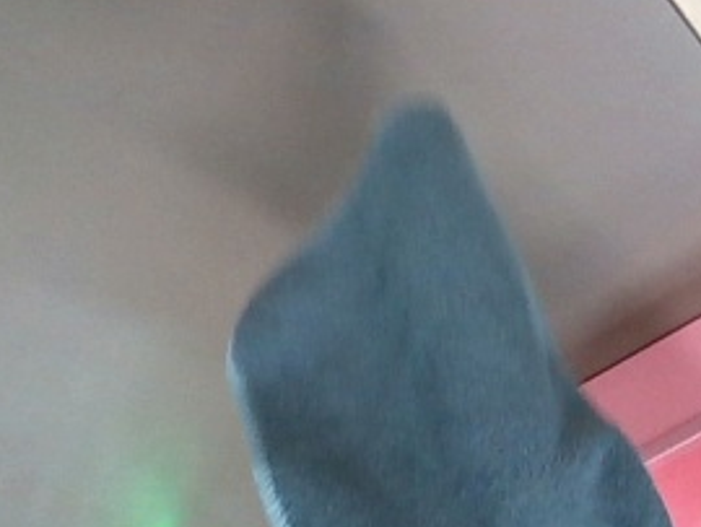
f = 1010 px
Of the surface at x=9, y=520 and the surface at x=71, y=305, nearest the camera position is the surface at x=71, y=305.
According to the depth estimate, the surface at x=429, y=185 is 33.1 centimetres from the camera.
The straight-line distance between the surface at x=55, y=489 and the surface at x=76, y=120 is 38.8 centimetres.
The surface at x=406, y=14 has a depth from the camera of 56.3 centimetres.
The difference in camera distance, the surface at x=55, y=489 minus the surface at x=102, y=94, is 28.3 centimetres.
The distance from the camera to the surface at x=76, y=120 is 57.7 centimetres.
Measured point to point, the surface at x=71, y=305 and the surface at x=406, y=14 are 29.9 centimetres apart.
